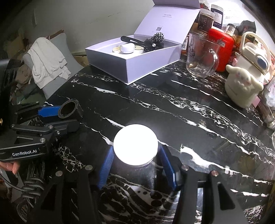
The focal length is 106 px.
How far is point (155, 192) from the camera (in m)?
0.100
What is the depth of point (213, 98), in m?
0.189
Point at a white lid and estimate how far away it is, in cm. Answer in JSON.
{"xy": [135, 144], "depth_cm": 11.4}
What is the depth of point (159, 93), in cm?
19.8
